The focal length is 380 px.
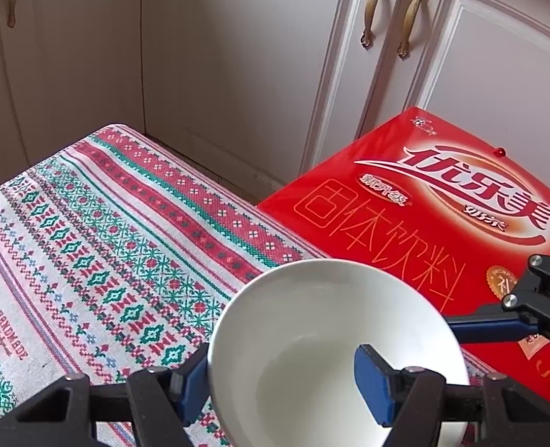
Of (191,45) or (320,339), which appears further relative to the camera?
(191,45)

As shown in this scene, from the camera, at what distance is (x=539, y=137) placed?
468mm

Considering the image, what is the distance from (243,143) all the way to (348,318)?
737mm

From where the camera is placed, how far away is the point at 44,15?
1.997 feet

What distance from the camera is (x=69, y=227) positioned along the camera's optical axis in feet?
0.788

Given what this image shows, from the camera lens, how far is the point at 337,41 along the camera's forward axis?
58.7cm

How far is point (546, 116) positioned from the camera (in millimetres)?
445

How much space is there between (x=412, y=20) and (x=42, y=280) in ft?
1.861

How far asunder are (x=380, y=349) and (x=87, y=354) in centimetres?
15.3

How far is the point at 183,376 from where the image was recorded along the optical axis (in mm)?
103

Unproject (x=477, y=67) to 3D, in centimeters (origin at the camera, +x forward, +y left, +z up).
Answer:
(48.1, -30.1, 24.5)

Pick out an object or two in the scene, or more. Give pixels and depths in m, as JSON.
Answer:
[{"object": "red printed carton", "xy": [436, 205], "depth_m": 0.325}, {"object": "white bowl", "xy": [323, 321], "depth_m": 0.173}, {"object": "patterned tablecloth", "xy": [39, 276], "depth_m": 0.205}]

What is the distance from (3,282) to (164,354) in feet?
0.407

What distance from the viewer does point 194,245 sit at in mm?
241

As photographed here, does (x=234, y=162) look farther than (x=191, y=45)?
Yes

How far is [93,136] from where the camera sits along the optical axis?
317 millimetres

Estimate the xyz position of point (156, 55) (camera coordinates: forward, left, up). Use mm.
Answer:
(880, 307, 439)

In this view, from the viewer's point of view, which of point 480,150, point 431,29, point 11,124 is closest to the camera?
point 480,150
